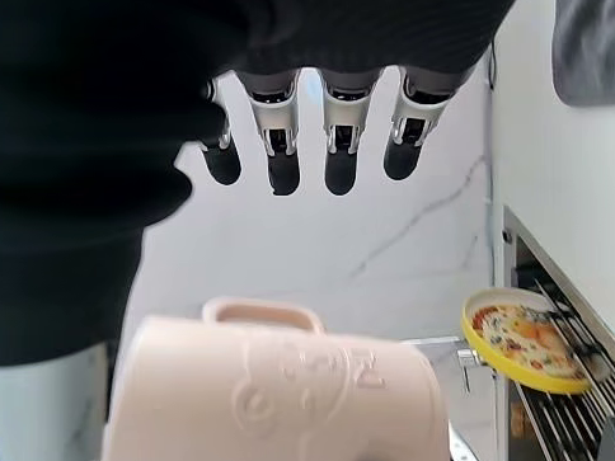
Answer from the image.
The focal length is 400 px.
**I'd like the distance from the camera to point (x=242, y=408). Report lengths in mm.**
161 mm.

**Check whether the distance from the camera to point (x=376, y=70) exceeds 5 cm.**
Yes.

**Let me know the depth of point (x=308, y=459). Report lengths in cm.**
15.8 cm.

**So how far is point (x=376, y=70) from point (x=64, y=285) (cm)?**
7.8 cm.

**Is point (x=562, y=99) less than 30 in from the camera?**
Yes.

